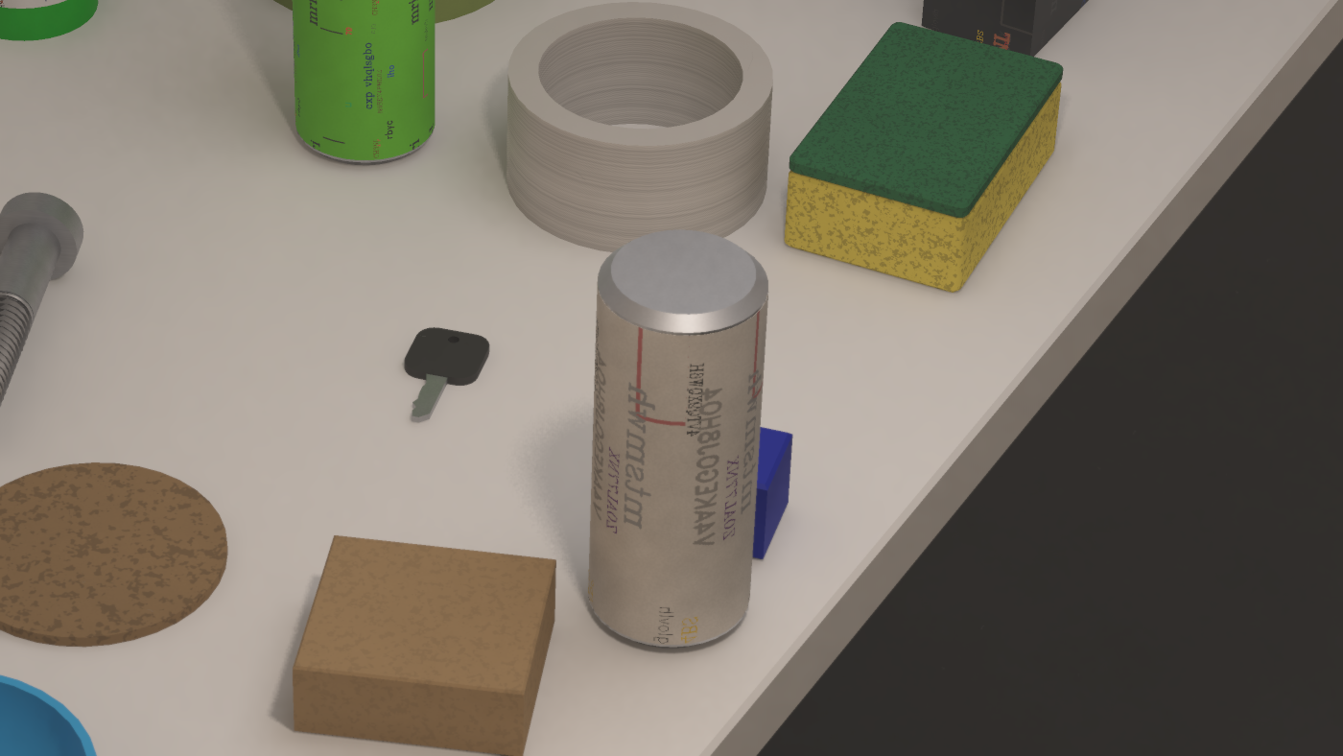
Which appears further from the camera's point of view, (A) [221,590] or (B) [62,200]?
(B) [62,200]

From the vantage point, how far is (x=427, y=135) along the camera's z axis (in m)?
1.526

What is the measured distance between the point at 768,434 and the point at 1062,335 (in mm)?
159

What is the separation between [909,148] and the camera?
1471 mm

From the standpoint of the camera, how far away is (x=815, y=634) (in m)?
1.320

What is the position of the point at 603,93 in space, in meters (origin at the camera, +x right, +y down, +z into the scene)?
(-0.026, -0.109, 1.538)

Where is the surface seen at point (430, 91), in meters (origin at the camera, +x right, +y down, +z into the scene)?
(-0.091, -0.108, 1.517)

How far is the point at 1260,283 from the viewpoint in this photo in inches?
121.85

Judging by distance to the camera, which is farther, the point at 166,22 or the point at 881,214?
the point at 166,22

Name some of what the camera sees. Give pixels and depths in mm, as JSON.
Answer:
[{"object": "can", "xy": [675, 437], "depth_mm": 1247}, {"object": "box", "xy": [425, 646], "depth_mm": 1259}]

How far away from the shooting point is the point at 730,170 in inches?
58.01

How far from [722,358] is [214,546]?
20.3cm

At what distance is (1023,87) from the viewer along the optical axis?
4.941 feet

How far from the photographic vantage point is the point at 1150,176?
1533 millimetres

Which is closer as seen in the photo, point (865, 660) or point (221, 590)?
point (221, 590)

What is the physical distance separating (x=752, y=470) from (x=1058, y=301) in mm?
230

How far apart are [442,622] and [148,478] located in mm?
144

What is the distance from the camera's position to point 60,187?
1.501m
